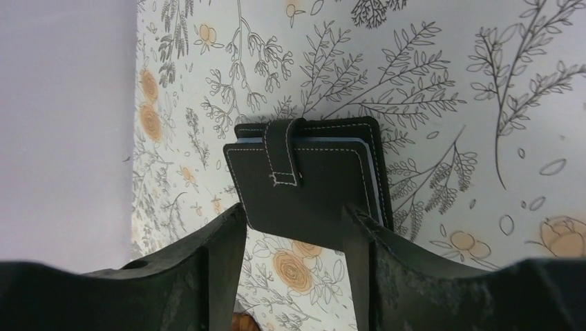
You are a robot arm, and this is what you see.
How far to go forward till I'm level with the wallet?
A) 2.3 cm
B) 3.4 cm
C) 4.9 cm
A
